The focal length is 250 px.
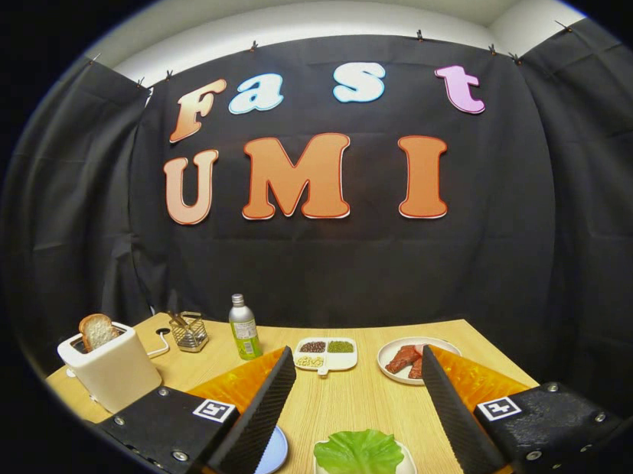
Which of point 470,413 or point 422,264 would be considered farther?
point 422,264

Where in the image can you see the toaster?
(110, 368)

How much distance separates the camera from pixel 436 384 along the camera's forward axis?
9.5cm

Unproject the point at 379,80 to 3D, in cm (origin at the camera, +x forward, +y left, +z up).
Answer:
(71.2, -19.1, 64.9)

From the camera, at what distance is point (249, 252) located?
0.865 metres

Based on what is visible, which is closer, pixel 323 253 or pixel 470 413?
pixel 470 413

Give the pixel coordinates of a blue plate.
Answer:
(275, 452)

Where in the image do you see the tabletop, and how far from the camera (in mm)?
(354, 406), 364 mm

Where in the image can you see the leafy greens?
(358, 456)

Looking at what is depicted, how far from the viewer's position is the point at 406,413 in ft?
1.042

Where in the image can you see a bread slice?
(98,331)

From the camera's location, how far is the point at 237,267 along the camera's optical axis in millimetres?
886

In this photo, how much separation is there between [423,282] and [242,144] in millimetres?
844

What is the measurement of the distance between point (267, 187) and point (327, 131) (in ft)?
0.950

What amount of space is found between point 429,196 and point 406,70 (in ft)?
1.875

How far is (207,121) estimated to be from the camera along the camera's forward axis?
867 millimetres

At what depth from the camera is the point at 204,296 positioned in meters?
0.953

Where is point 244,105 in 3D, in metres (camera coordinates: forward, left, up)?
(0.824, 0.304, 0.585)

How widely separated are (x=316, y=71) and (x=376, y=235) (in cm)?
74.8

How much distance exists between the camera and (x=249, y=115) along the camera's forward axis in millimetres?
822

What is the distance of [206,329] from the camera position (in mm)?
733

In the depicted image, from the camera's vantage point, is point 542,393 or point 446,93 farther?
point 446,93
